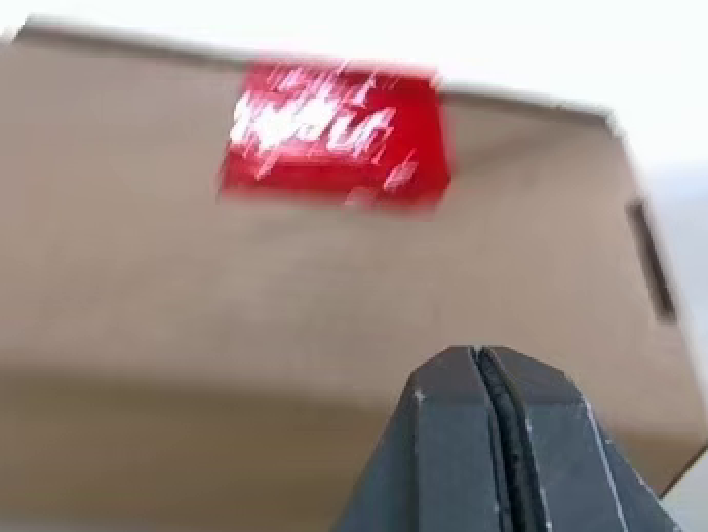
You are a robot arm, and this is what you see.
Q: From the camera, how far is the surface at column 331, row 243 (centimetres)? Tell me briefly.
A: Measured from the camera, the surface at column 331, row 243 is 17.1 cm away.
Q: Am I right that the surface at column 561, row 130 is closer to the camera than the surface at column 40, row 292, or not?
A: No
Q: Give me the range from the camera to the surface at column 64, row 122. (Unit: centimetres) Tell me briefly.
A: The z-distance from the camera to the surface at column 64, row 122 is 18.6 cm.
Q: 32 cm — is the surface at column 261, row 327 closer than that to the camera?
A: Yes
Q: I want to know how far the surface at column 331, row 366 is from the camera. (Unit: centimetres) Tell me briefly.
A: The distance from the camera to the surface at column 331, row 366 is 14.8 cm.
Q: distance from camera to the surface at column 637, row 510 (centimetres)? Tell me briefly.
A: The z-distance from the camera to the surface at column 637, row 510 is 6.3 cm.
